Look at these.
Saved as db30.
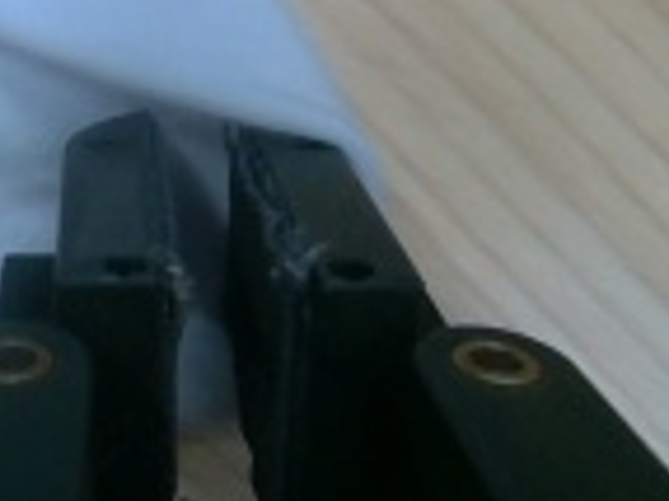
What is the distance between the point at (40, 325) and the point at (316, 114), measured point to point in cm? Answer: 4.1 centimetres
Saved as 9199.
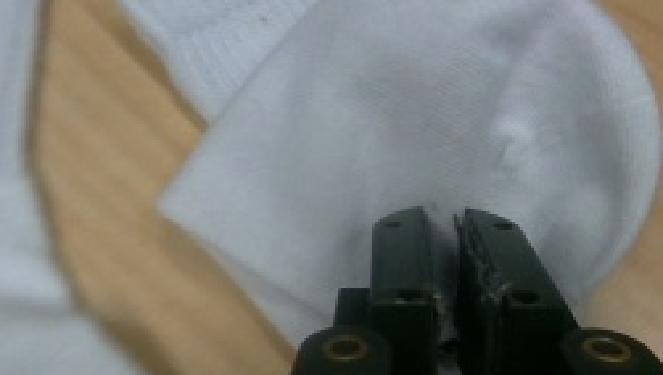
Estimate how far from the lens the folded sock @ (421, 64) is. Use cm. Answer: 10.6 centimetres
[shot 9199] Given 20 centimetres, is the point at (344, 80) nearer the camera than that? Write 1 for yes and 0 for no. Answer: 1
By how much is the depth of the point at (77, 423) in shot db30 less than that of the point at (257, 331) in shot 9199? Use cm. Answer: 4.6 centimetres
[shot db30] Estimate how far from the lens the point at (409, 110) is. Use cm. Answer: 12.8 centimetres
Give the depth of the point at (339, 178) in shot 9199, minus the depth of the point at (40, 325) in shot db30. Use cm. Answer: 2.8 centimetres
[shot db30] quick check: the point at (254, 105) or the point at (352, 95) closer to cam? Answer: the point at (254, 105)
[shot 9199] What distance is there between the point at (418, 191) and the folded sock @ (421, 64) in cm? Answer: 2.4 centimetres
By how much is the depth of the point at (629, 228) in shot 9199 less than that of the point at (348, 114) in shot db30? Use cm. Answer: 2.1 centimetres
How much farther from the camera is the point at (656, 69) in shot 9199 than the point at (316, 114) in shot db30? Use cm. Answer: 3.2 centimetres
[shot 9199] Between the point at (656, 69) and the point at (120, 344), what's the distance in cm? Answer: 13.5 centimetres
